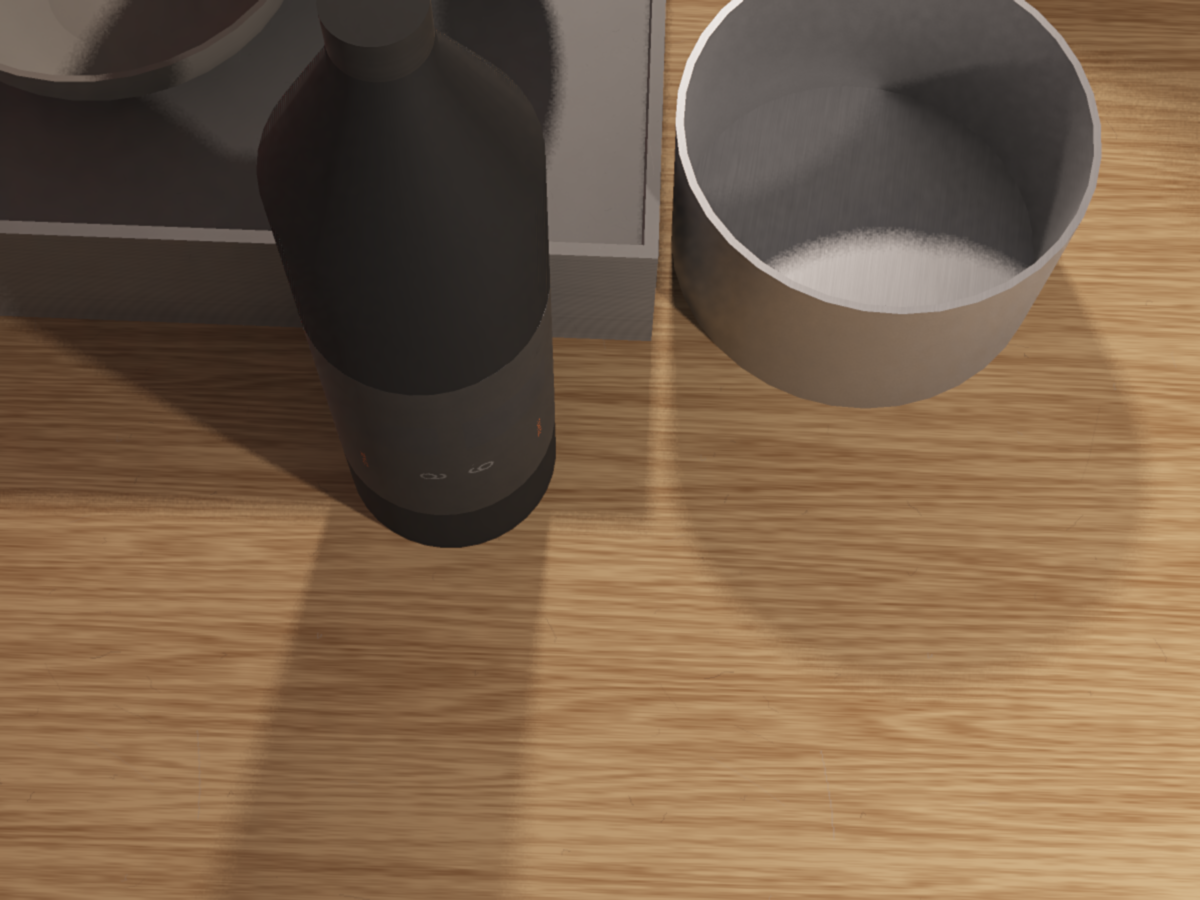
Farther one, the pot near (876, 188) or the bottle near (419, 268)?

The pot.

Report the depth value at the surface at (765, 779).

69.9 cm.

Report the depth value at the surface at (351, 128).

48.8 cm.

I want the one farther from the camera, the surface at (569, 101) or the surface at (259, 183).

The surface at (569, 101).

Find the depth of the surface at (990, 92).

78.1 cm.

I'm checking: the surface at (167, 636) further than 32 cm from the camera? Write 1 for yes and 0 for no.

1

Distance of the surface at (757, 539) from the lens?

73.8 cm.

